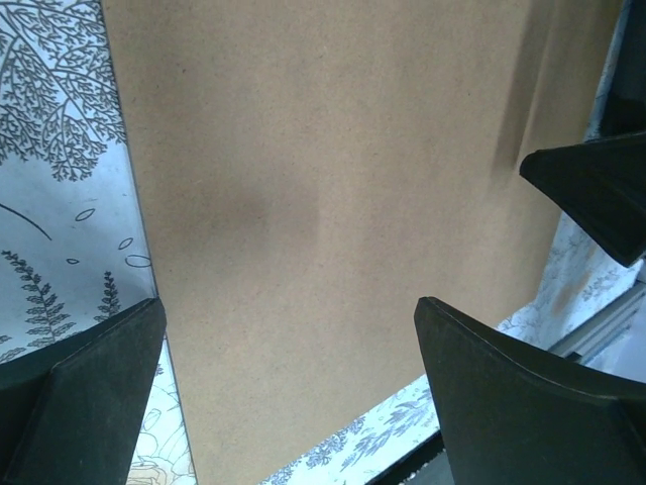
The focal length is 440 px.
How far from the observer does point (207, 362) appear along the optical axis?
0.171 m

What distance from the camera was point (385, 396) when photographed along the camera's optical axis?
0.276m

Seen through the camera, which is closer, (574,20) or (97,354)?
(97,354)

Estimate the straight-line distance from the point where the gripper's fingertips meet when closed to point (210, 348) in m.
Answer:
0.045

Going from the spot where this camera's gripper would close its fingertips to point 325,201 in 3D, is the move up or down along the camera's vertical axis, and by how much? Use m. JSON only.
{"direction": "up", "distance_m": 0.037}

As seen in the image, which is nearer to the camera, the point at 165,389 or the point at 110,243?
the point at 110,243

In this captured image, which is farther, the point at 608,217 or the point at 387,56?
the point at 608,217

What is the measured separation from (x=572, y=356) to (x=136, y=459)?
1.659ft

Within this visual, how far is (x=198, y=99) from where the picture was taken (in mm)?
129

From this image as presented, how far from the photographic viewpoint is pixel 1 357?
0.121m

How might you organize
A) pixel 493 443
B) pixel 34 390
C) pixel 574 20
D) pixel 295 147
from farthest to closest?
1. pixel 574 20
2. pixel 295 147
3. pixel 493 443
4. pixel 34 390

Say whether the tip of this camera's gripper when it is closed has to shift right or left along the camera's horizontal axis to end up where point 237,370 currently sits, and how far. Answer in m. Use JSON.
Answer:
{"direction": "left", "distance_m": 0.026}

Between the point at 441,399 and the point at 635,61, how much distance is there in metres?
0.287

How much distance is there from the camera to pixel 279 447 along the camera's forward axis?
22.4 centimetres

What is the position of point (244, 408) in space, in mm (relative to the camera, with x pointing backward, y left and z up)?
(-195, 36, -76)

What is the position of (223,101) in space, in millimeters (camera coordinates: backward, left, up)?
(-135, 31, 44)

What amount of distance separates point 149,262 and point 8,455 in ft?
0.260

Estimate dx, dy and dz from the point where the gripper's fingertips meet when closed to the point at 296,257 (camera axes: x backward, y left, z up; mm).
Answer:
(-31, 0, 14)

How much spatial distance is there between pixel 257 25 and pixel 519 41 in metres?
0.152

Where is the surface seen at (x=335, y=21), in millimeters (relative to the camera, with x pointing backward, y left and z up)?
(-150, -4, 76)

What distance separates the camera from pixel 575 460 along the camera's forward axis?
68 millimetres

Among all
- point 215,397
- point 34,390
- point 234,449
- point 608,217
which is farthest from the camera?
point 608,217

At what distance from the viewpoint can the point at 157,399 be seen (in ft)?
0.531

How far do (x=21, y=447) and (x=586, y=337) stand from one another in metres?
0.609

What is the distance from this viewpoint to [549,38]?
240 millimetres

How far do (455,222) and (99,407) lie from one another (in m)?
0.204

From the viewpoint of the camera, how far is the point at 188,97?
12.7 cm
